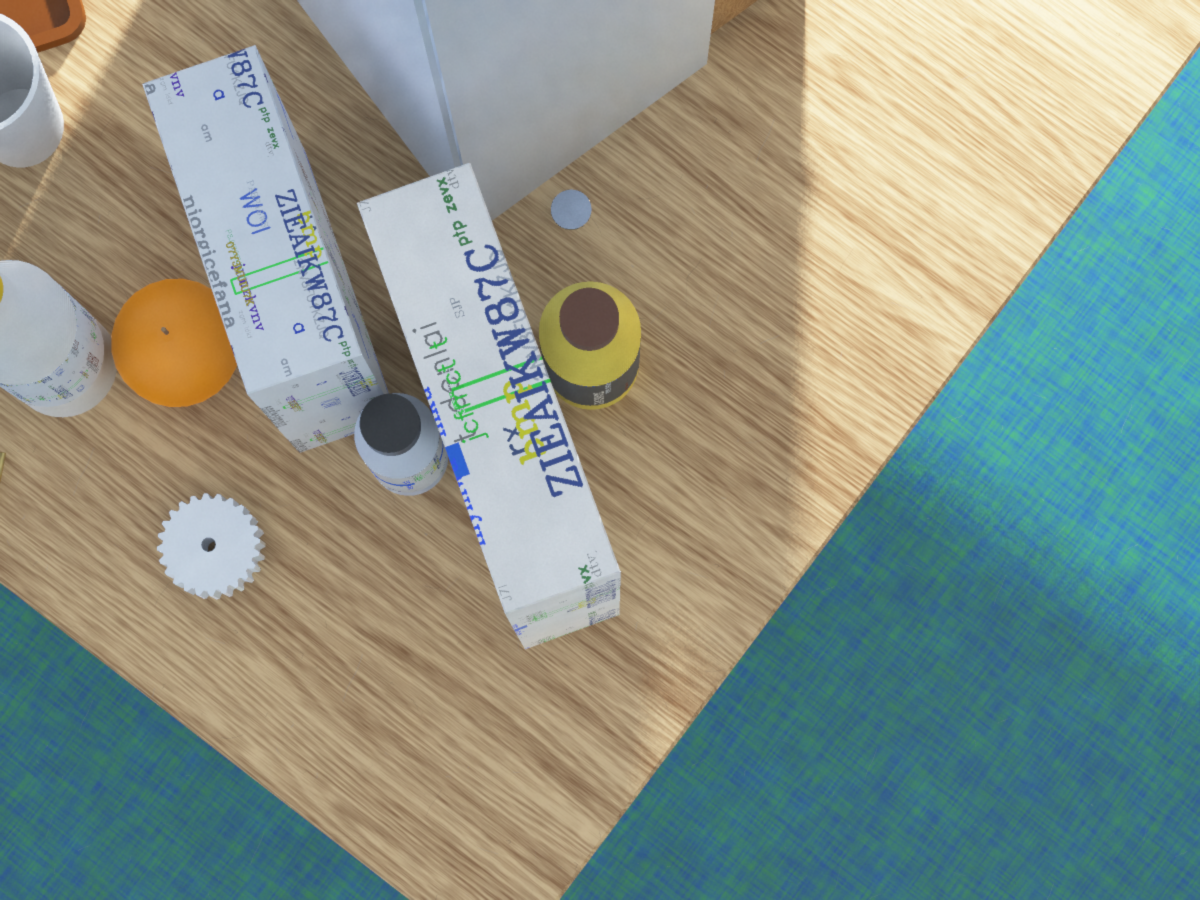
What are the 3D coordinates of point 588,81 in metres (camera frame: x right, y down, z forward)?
(-0.006, -0.186, 1.363)

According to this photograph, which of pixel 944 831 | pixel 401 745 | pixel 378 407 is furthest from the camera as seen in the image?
pixel 944 831

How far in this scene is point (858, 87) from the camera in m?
1.506

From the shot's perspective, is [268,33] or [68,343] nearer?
[68,343]

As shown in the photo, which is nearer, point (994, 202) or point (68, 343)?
point (68, 343)

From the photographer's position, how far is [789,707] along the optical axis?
6.885ft

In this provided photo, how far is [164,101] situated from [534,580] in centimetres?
30.1

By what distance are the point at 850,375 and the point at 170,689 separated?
16.11 inches

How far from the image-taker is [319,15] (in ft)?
4.776

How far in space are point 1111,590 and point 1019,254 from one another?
2.212 ft

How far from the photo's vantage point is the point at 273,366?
50.02 inches

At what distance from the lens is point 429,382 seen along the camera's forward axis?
3.967 ft

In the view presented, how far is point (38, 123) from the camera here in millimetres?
1433

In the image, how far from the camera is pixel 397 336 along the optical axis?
1489mm

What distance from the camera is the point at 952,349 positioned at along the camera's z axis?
4.878 ft

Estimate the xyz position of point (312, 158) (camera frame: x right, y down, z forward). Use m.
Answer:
(-0.160, -0.162, 1.503)

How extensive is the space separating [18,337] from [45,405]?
0.409 feet
